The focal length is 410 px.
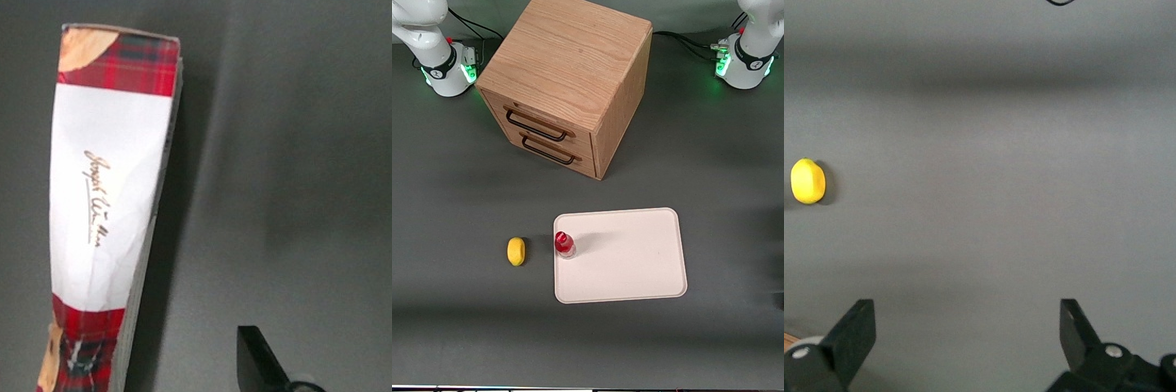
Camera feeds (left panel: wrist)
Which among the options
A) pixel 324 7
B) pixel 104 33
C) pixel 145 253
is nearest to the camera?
pixel 104 33

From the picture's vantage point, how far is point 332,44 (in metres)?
0.20

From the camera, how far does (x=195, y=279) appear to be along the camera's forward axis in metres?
0.22

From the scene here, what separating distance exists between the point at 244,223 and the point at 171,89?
0.337 feet

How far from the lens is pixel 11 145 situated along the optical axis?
0.21m

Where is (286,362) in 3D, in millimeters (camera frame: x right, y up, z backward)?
(47, -88, -224)

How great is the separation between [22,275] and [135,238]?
122 mm

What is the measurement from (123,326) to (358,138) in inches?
5.62

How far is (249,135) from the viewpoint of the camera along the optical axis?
21.1 centimetres

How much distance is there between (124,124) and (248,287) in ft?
0.41

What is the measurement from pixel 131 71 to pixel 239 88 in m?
0.09

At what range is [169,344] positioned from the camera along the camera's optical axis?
8.84 inches

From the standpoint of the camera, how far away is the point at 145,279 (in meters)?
0.22

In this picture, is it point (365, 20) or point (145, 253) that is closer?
point (145, 253)

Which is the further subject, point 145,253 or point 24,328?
point 24,328

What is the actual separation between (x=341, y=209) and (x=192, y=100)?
0.299 ft

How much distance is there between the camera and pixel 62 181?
0.440ft

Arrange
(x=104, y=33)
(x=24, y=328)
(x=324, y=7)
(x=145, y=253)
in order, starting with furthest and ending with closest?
(x=24, y=328)
(x=324, y=7)
(x=145, y=253)
(x=104, y=33)

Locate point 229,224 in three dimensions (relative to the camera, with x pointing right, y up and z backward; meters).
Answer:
(0.017, -0.015, -0.216)

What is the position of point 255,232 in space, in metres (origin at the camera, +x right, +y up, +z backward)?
(0.029, -0.019, -0.216)

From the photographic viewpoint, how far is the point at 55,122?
134 mm

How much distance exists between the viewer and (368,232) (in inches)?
8.44

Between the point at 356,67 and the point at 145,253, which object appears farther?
the point at 356,67
